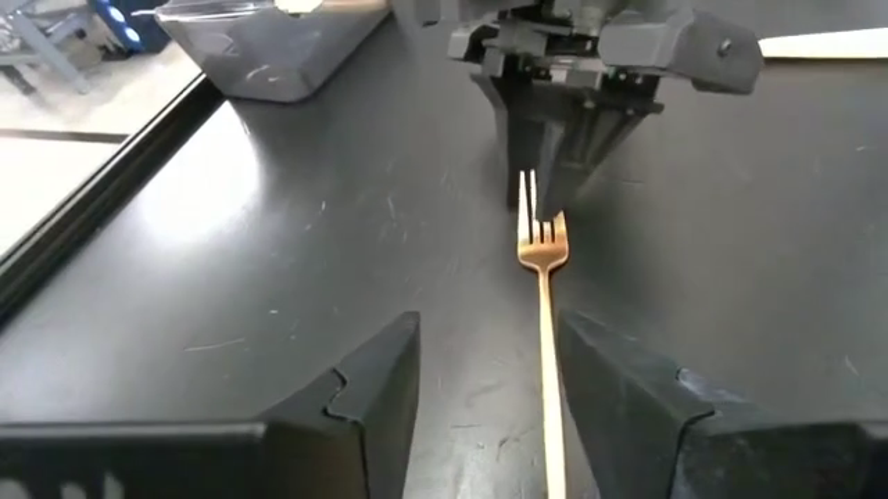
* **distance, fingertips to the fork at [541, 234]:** 15 centimeters.
